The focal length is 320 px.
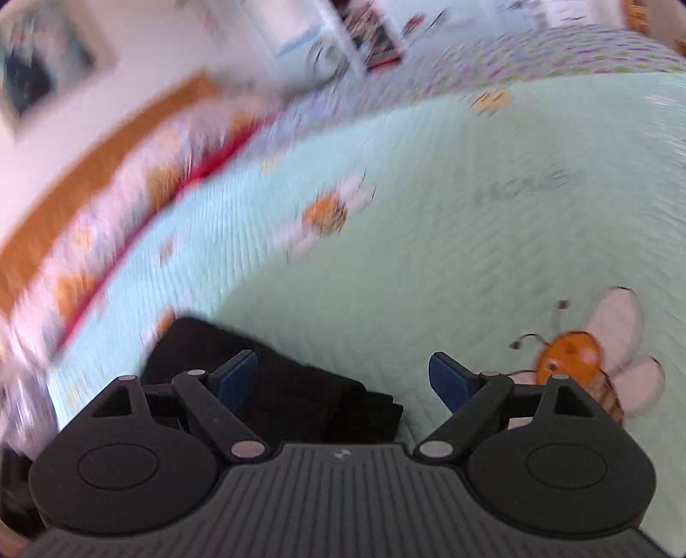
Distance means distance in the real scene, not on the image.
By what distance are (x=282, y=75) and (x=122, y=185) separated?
181.3cm

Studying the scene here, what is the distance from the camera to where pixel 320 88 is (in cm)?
217.5

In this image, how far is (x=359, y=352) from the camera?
0.264m

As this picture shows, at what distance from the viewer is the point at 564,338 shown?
18.0 cm

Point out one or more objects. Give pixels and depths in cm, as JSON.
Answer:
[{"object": "mint quilt", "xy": [450, 241], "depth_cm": 29.9}]

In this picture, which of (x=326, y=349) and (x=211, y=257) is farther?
(x=211, y=257)

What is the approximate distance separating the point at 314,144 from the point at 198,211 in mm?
414

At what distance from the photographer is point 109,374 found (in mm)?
482

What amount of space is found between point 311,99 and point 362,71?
92.4cm

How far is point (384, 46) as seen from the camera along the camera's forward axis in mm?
1808

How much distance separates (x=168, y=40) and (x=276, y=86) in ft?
3.313

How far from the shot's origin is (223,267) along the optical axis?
1.677 feet

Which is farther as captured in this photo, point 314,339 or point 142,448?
point 314,339

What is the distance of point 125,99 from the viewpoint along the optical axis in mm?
1262

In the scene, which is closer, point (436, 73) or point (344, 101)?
point (436, 73)

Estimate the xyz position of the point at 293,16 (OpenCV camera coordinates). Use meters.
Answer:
(-0.393, -1.949, 1.728)

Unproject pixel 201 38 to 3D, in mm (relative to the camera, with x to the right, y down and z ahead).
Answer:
(-1006, -1677, 1561)

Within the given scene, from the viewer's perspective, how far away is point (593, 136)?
0.948 ft
